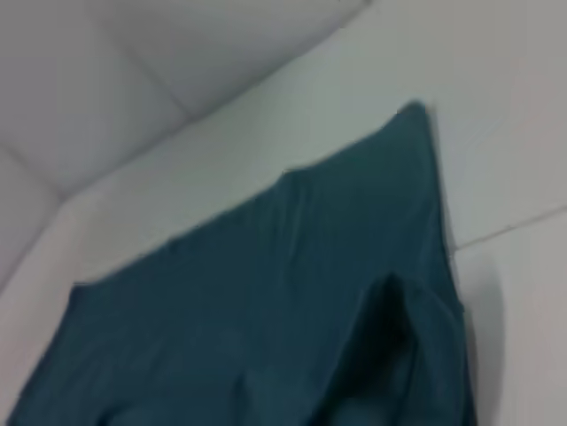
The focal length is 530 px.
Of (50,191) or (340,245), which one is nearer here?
(340,245)

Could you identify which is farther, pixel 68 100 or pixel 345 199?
pixel 68 100

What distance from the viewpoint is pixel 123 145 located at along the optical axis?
1080 mm

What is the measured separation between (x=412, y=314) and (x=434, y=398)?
0.059 meters

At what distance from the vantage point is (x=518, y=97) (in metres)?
0.443

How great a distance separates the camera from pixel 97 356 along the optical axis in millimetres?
581

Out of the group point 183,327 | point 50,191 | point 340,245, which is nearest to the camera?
point 340,245

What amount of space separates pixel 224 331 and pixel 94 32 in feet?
2.213

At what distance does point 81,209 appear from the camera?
1072mm

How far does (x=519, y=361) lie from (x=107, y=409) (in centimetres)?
36.9

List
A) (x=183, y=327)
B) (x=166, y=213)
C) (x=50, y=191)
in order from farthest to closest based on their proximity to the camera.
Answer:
1. (x=50, y=191)
2. (x=166, y=213)
3. (x=183, y=327)

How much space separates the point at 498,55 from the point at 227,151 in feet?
1.330

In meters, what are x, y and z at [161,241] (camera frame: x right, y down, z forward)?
(-0.166, 0.036, 0.700)

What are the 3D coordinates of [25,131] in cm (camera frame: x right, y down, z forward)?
(-52.9, -16.6, 108.8)

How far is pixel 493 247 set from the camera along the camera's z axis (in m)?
0.350

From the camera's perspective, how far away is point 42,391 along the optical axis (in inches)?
23.62

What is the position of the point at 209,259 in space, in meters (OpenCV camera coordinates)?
(-0.086, 0.049, 0.579)

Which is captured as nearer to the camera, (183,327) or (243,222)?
(183,327)

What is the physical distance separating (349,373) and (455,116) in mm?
262

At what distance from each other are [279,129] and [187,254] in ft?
0.711

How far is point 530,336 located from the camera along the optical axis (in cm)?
29.1

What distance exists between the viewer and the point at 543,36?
0.483 meters

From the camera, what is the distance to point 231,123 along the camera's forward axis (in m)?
0.867
